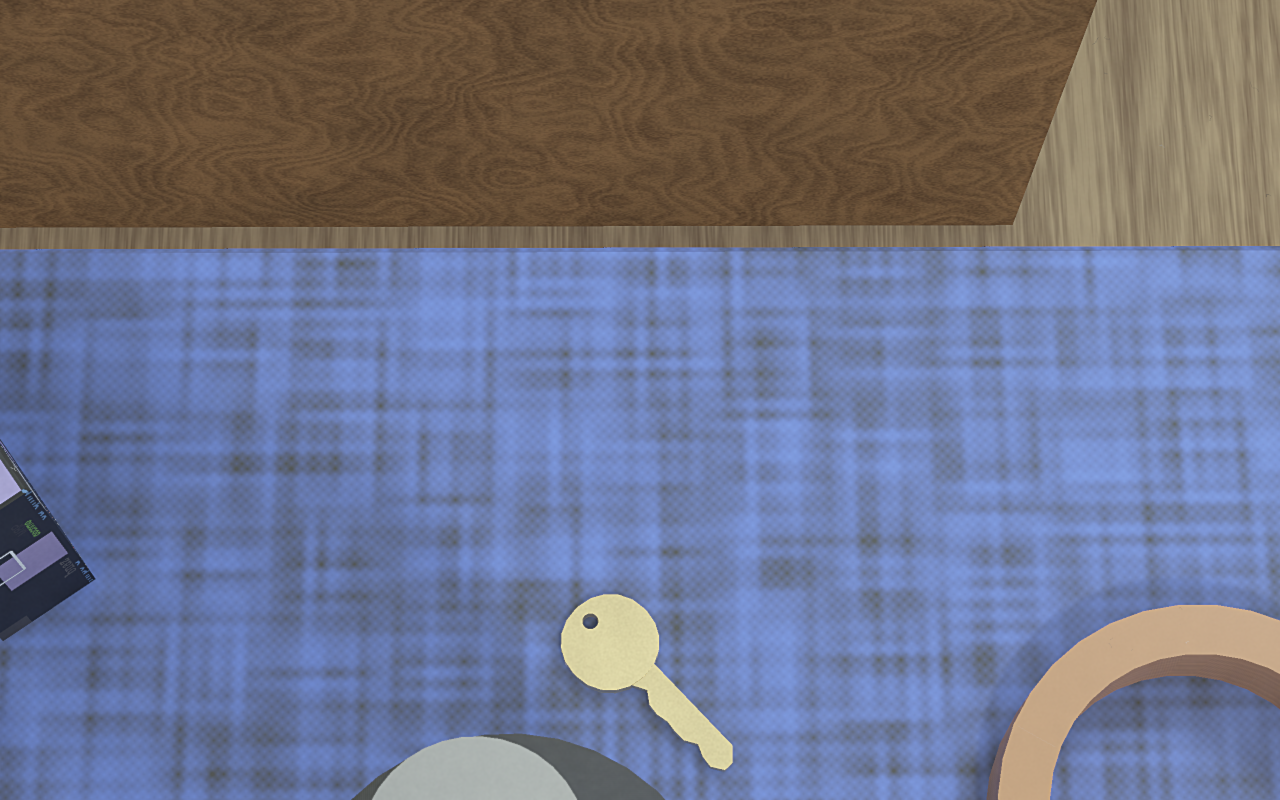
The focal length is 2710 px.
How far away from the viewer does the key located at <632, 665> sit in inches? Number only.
26.1
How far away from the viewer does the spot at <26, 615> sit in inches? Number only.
26.1
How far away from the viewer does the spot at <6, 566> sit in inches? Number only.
24.7
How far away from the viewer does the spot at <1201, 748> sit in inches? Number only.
26.1
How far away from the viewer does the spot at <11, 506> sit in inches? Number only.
23.5
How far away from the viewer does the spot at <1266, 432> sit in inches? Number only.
27.1
